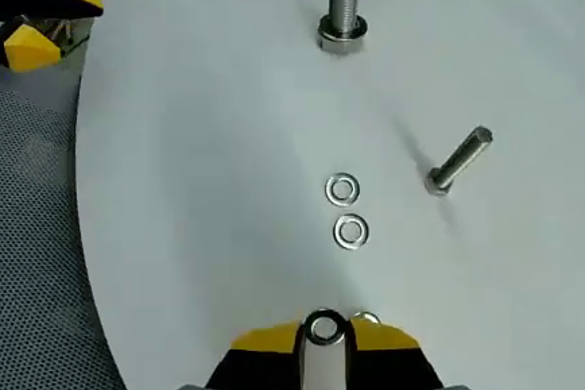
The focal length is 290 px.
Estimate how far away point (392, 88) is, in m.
0.18
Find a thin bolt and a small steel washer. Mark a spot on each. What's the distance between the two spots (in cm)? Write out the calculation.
Thin bolt: pixel (440, 177), depth ≈ 15.3 cm
Small steel washer: pixel (351, 244), depth ≈ 15.5 cm
Difference across the image ≈ 6.4 cm
Depth difference = 15.5 - 15.3 = 0.2 cm
Straight-line distance = √(difference across the image² + depth difference²) = √(6.4² + 0.2²) = 6.4 cm
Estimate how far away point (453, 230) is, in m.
0.15
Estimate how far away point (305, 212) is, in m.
0.16
